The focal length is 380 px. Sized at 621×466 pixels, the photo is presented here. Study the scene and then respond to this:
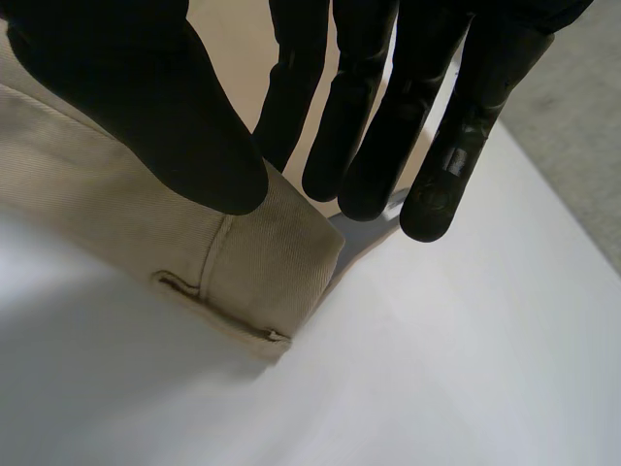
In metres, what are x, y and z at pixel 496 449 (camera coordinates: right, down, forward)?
(0.153, 0.178, 0.306)

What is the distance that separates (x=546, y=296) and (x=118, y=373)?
0.475 meters

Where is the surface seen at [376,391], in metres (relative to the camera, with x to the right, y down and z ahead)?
(0.048, 0.110, 0.259)

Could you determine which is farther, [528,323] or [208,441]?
[528,323]

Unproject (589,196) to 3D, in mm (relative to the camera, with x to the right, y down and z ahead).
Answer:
(462, -54, 619)

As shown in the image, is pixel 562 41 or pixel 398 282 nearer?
pixel 398 282

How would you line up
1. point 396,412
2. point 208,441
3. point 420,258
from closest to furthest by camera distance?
point 208,441 < point 396,412 < point 420,258

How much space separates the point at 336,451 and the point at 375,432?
1.33 inches

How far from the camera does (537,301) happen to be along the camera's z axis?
0.445 meters

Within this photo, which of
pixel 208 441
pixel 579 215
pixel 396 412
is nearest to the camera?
pixel 208 441

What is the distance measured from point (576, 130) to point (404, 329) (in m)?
0.527

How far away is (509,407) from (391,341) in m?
0.143

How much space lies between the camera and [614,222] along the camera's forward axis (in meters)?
0.609

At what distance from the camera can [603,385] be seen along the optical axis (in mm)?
436

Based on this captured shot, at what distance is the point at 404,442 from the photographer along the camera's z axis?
0.257 meters

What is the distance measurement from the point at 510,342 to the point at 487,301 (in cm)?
4.4

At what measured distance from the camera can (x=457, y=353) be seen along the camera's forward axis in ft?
1.052

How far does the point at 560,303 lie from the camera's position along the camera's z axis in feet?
1.557

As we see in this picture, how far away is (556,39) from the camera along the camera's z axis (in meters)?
0.587

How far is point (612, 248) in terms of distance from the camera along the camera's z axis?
0.619 metres

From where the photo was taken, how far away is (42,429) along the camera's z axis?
6.42 inches

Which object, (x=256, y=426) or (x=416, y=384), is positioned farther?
(x=416, y=384)

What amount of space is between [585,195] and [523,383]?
42.0 centimetres
